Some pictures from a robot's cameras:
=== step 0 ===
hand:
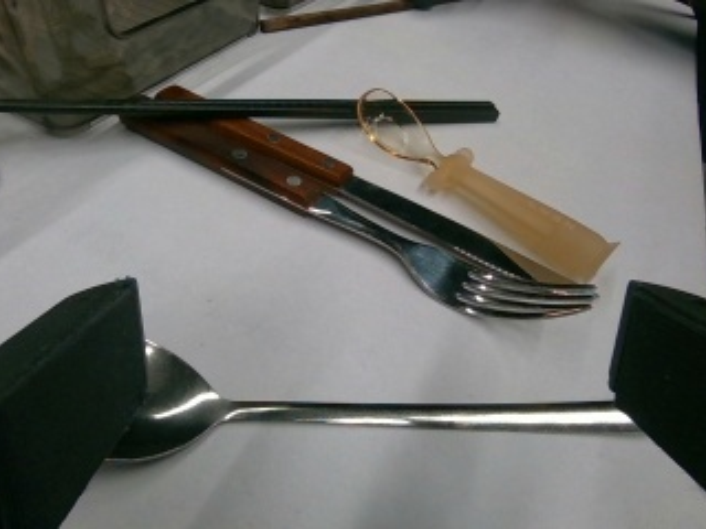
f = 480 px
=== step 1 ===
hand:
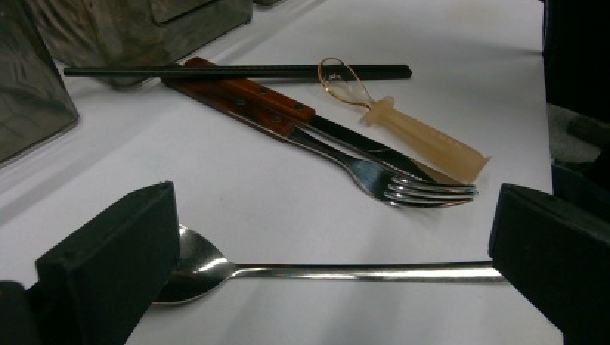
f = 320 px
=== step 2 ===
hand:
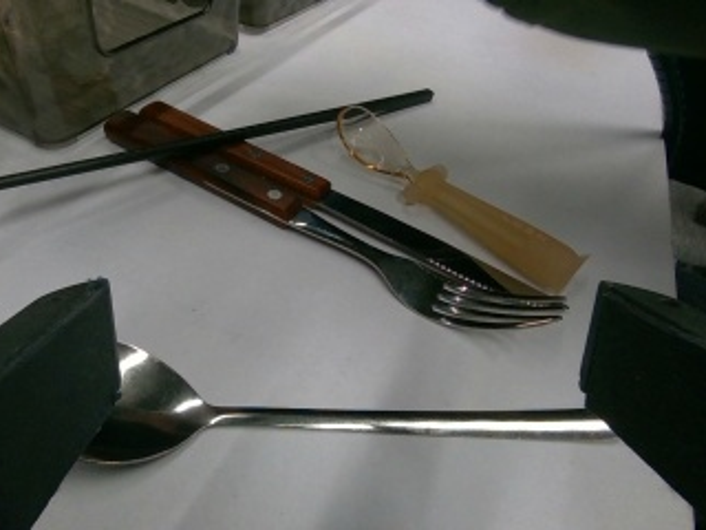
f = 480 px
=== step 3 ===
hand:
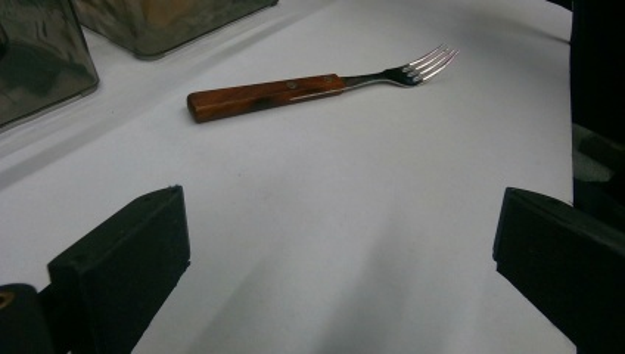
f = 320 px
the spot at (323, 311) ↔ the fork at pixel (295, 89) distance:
13.0 cm
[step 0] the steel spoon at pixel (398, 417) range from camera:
14.2 cm
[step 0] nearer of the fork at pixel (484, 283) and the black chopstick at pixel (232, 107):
the fork
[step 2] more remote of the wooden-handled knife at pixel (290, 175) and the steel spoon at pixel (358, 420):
the wooden-handled knife
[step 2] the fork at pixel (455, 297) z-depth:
18.6 cm
